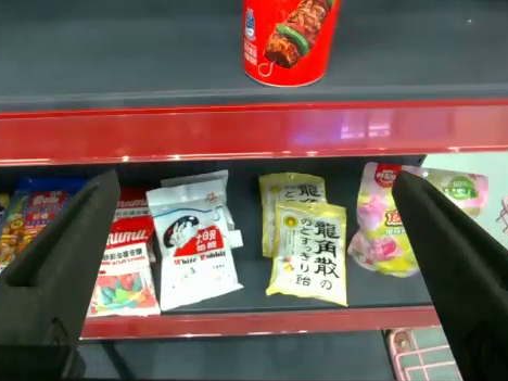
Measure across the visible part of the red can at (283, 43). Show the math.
Actual size ≈ 6.1 cm
Opposite edges: (243, 43), (330, 43)
Size in pixels = 330 - 243 = 87 px
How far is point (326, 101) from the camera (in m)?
0.258
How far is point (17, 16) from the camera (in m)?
0.362
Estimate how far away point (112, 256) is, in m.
0.612
